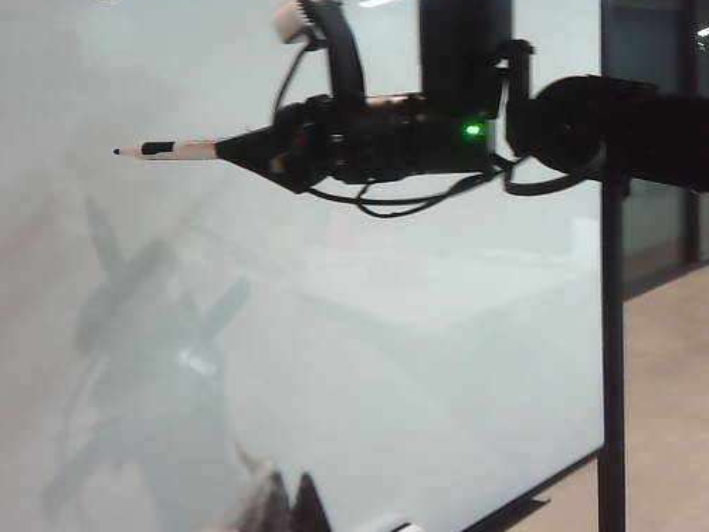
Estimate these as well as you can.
Query: Estimate the camera's range to the whiteboard near <451, 324>.
1) 831 millimeters
2) 584 millimeters
Result: 1) 831 millimeters
Query: Where along the depth axis is the marker pen near <169, 151>, counting from the camera?
1) 961 millimeters
2) 493 millimeters
Result: 2) 493 millimeters
Query: Along the viewing direction, how far away is the point at <655, 236>?
1) 2172 millimeters
2) 4211 millimeters
Result: 2) 4211 millimeters
Query: Determine whether the point at <135, 308> is located at a distance greater than 1100 millimeters from the camera.
1) Yes
2) No
Result: 2) No
Query: Say the depth of the point at <175, 363>.
1) 612 millimeters
2) 1116 millimeters
Result: 1) 612 millimeters
Query: Okay, the point at <616, 274> versus the point at <153, 229>: which one's closer to the camera?
1) the point at <153, 229>
2) the point at <616, 274>
Result: 1) the point at <153, 229>
Query: Quick one: how much further out is the point at <685, 294> than the point at <430, 121>?
1) 401 millimeters
2) 3741 millimeters
3) 845 millimeters
4) 1778 millimeters
Result: 2) 3741 millimeters
